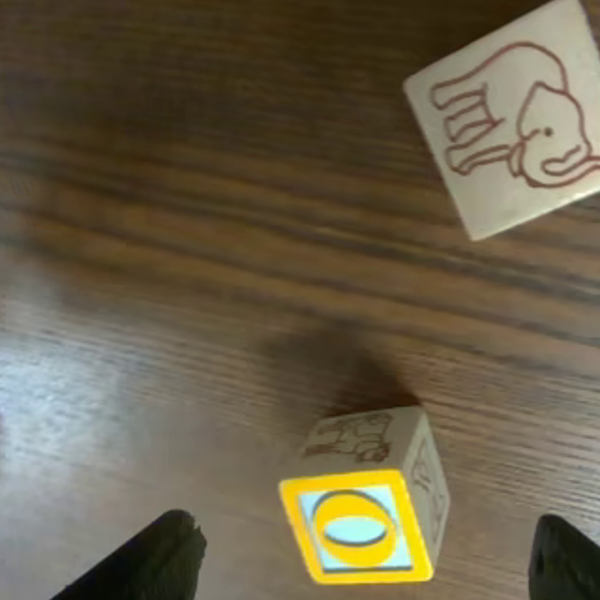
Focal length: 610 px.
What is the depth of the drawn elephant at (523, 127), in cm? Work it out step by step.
Real size: about 2.2 cm
Edges: (451, 167), (574, 100)
Size in the image = sqrt((574 - 451)^2 + (167 - 100)^2) = 140 px
Distance = focal length * real size / size in the image = 610 * 2.2 / 140 = 9.6 cm
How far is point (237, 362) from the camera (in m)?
0.167
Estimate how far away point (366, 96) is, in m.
0.136
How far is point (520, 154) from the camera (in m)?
0.103
